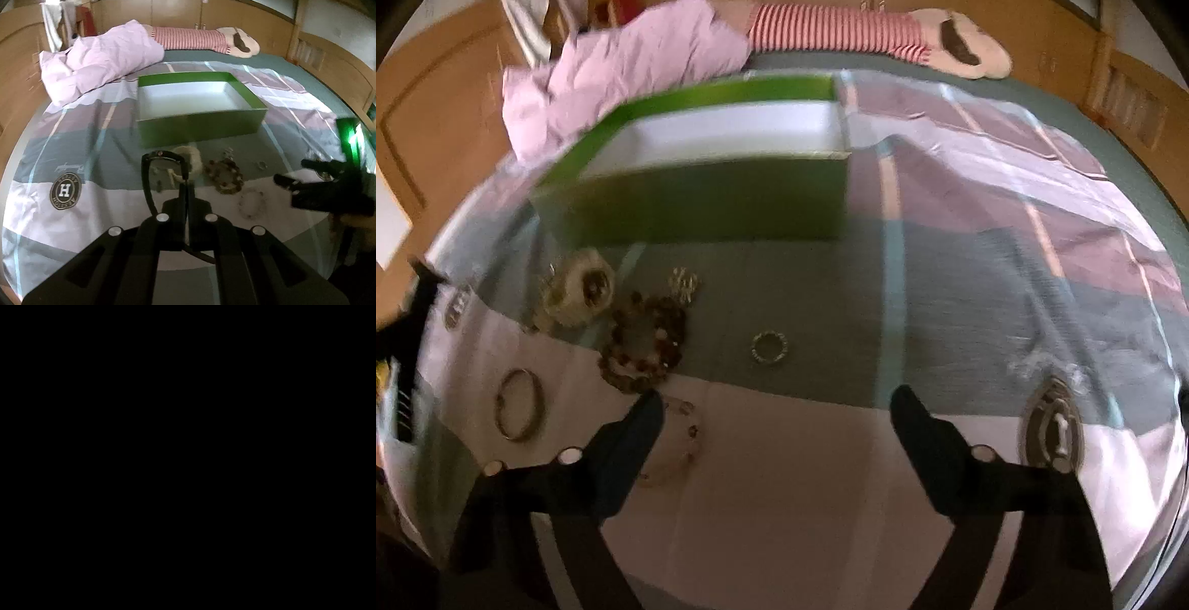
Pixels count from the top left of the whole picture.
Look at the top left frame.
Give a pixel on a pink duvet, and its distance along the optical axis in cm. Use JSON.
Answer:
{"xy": [98, 58], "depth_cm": 41.3}

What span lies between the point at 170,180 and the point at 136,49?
21.91 inches

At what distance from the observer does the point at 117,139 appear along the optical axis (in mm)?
303

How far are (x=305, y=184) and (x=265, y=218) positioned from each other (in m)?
0.101

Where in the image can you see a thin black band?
[146,183]

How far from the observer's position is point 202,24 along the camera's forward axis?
35.18 inches

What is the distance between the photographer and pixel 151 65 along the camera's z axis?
23.24 inches

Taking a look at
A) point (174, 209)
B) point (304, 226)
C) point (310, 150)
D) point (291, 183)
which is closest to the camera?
point (174, 209)

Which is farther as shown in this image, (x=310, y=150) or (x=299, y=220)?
(x=310, y=150)

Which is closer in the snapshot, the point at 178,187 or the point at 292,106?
the point at 178,187

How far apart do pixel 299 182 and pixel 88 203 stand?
317 mm

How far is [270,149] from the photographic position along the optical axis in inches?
12.50

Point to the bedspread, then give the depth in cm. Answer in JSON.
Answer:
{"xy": [91, 215], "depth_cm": 19.2}

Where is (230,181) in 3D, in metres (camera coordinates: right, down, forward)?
(0.075, 0.051, 0.258)

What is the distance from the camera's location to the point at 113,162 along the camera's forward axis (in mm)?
266

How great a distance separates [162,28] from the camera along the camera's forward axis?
0.753m

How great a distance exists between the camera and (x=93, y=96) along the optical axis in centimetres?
41.4

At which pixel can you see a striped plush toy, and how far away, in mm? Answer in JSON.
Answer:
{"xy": [200, 39], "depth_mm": 800}

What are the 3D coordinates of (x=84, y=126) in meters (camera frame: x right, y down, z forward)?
(-0.261, -0.064, 0.321)

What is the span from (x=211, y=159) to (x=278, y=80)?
0.674 m

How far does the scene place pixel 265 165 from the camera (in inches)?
11.24
